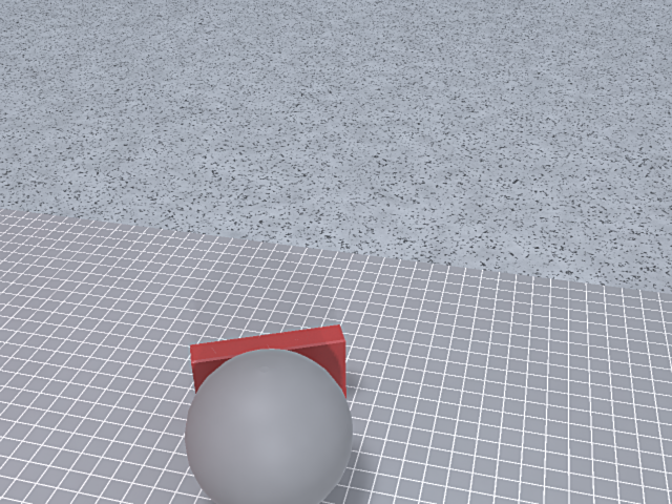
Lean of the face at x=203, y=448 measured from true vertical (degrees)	25°
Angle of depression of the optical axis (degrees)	33°
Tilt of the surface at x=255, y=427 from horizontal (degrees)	39°
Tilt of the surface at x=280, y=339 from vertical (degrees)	90°
